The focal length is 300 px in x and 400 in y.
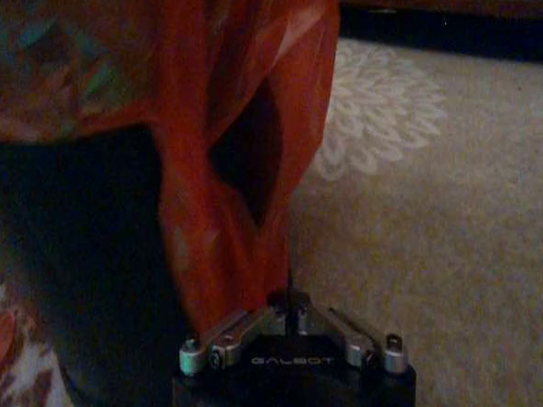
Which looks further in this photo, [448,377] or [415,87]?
[415,87]

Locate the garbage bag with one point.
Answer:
[236, 141]

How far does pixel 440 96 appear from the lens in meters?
0.541

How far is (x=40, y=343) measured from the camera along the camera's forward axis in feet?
0.911

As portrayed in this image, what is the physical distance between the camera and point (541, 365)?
252mm

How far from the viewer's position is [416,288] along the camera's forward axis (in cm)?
30.2

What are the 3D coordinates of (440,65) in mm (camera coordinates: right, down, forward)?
(349, -214, 621)

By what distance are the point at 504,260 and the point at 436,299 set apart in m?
0.092

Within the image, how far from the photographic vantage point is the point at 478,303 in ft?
0.945

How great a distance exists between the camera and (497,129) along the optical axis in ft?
1.532

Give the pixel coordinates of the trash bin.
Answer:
[78, 253]

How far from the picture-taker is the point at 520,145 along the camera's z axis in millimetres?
437

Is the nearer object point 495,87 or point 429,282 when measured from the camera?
point 429,282

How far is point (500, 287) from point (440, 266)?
2.12 inches

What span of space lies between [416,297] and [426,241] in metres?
0.065

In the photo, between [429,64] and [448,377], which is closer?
[448,377]

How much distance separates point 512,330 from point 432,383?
0.294 feet

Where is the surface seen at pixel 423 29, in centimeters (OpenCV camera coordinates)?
(38.5, -33.3, 76.0)

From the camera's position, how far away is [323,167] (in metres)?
0.433
